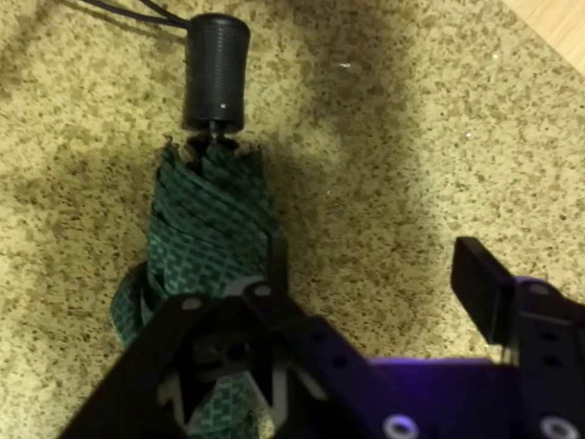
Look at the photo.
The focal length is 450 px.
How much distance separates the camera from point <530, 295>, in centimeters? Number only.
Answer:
12.1
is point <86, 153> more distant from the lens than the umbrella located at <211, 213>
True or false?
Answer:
true
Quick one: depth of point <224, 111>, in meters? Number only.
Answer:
0.230
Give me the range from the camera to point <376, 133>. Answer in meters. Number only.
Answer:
0.278
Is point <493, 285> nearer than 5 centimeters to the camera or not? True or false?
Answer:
false
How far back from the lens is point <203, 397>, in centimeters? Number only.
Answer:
11.6
